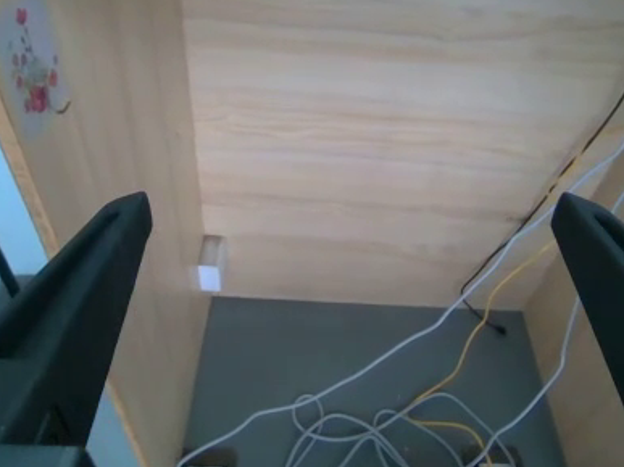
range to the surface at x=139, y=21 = 554 millimetres
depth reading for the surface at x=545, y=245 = 1134 millimetres
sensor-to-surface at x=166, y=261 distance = 768 millimetres
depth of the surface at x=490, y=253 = 1150 millimetres
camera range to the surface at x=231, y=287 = 1231 millimetres
